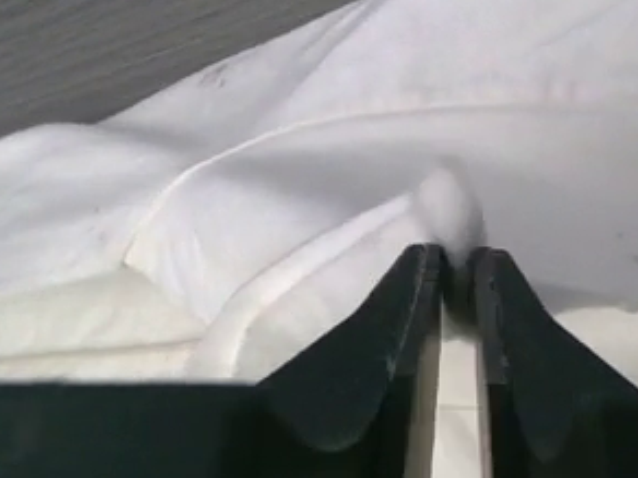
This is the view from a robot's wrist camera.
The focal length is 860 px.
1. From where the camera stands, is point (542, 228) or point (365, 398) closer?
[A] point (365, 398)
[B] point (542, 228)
A
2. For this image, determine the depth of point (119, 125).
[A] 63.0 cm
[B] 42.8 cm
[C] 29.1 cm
B
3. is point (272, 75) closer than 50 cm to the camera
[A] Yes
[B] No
A
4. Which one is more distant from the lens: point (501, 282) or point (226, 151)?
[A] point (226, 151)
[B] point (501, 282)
A
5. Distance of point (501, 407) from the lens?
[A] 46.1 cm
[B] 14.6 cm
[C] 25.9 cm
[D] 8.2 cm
D
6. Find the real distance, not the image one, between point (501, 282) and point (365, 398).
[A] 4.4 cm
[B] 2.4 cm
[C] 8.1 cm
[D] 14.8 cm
A
